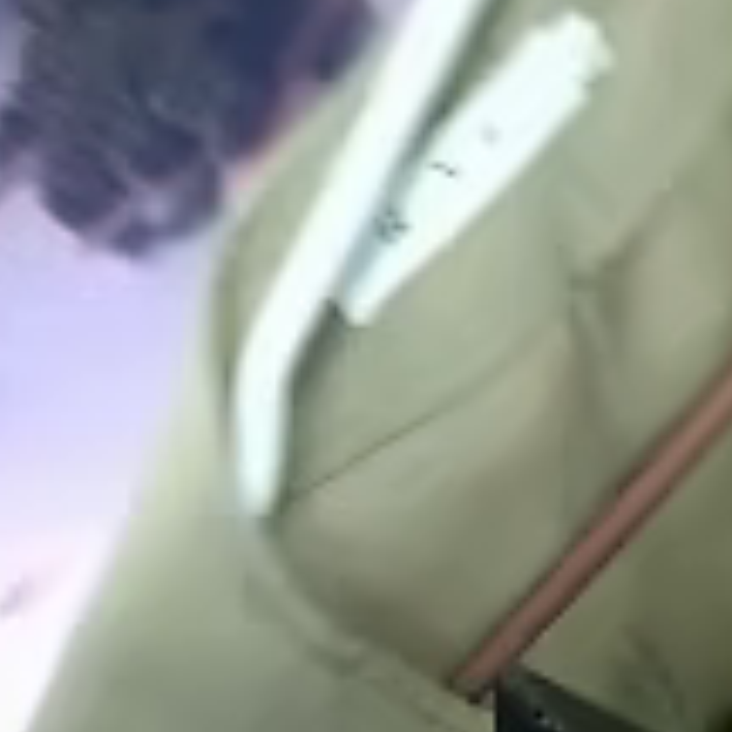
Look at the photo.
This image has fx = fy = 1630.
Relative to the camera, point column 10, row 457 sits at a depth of 42.5 centimeters.
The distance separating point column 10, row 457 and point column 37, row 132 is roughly 10.3 centimeters.
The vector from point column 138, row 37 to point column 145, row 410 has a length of 12.2 centimeters.
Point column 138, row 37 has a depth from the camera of 48.4 centimeters.
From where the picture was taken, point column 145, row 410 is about 43.0 centimeters away.
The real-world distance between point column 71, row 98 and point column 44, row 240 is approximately 4.8 centimeters.
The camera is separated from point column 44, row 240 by 45.4 centimeters.
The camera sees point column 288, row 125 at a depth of 46.7 centimeters.
